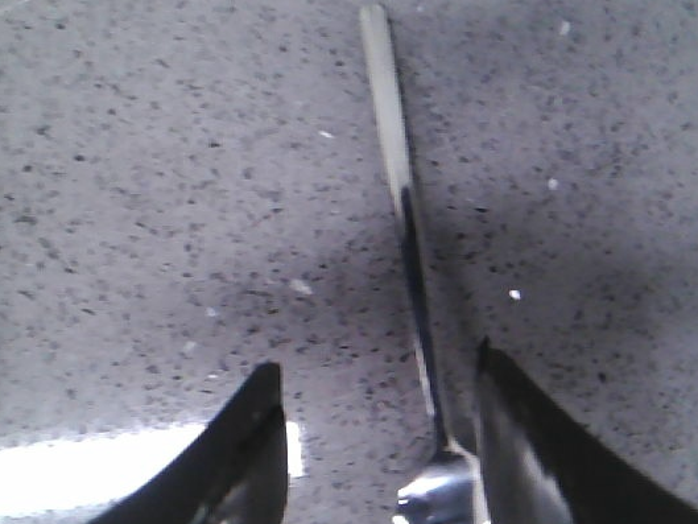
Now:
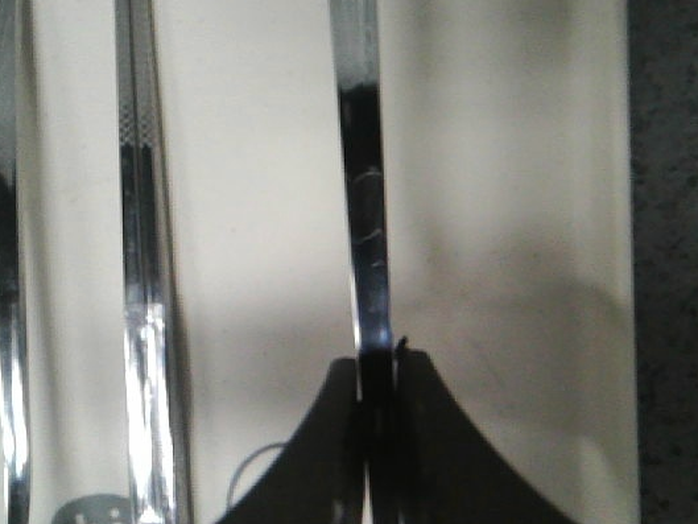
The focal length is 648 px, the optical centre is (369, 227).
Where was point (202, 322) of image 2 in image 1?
out of view
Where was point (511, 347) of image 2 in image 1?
out of view
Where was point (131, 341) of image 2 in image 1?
out of view
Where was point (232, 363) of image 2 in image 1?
out of view
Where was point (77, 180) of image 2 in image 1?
out of view
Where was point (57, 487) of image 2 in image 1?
out of view
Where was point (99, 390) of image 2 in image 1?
out of view
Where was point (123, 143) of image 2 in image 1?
out of view
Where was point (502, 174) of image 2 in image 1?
out of view
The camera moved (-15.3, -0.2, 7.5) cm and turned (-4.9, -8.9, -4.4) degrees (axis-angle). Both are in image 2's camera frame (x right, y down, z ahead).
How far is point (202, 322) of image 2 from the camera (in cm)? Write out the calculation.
Same point in image 1: out of view, so can't triangulate
Depth ≈ 15.0 cm
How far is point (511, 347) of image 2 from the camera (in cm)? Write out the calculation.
Same point in image 1: out of view, so can't triangulate
Depth ≈ 14.2 cm
